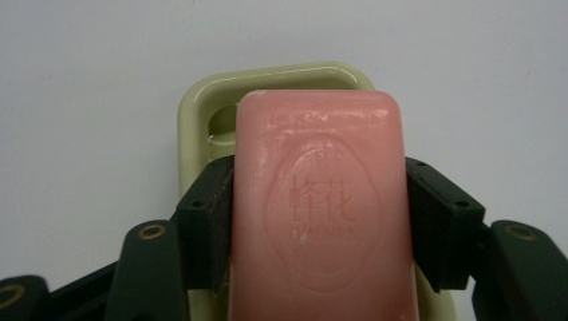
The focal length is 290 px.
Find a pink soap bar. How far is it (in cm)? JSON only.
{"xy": [322, 261], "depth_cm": 7.5}
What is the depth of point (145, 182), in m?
0.14
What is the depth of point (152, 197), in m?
0.14
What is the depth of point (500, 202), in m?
0.14
